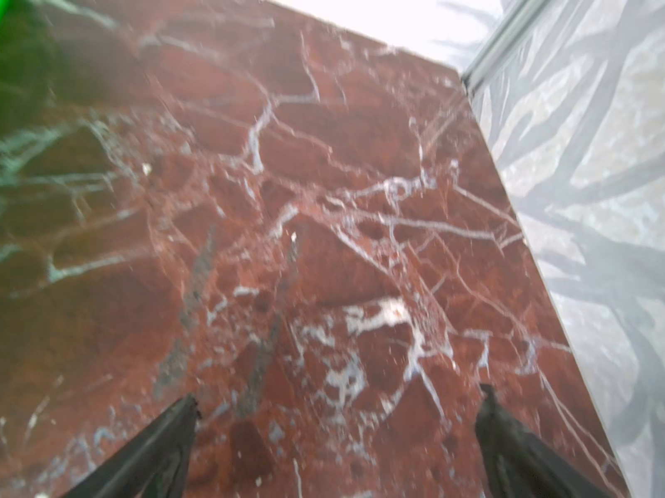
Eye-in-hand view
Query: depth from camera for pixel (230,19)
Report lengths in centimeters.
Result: Roughly 27.6 centimeters
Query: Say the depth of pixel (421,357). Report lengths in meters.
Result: Roughly 0.193 meters
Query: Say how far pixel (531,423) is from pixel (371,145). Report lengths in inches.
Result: Roughly 9.6 inches
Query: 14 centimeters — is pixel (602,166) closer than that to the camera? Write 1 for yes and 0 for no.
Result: 0
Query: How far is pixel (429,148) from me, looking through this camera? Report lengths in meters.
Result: Roughly 0.299 meters
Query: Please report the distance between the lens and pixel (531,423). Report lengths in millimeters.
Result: Roughly 202 millimeters
